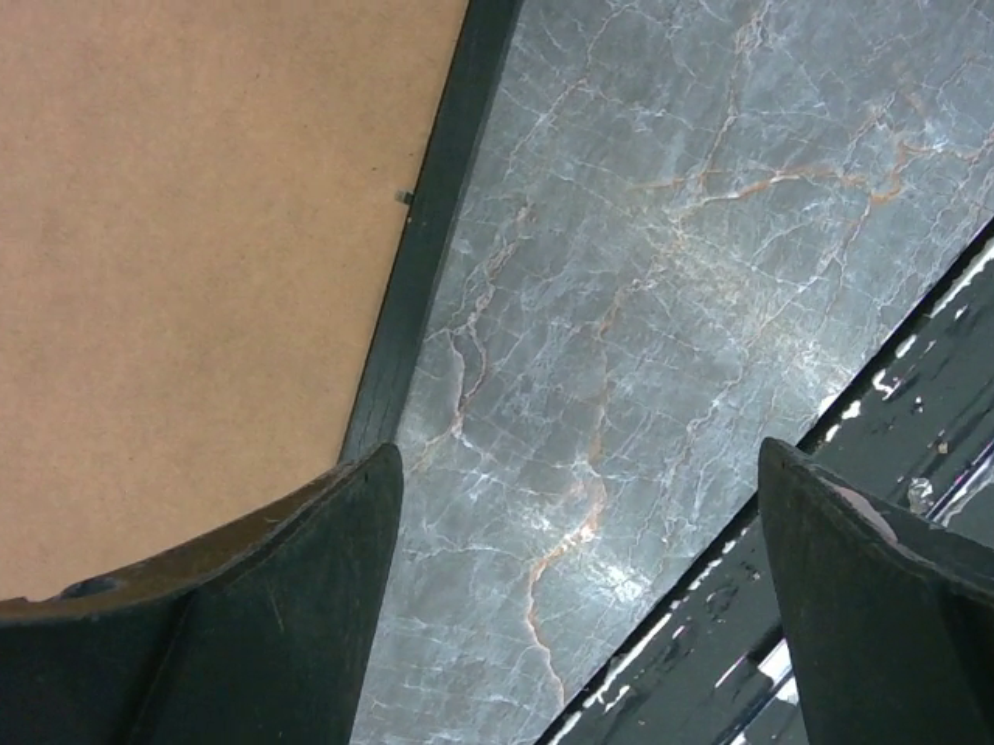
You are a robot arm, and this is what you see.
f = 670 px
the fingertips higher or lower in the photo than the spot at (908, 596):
higher
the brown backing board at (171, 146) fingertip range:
189 mm
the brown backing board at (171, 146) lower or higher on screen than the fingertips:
higher
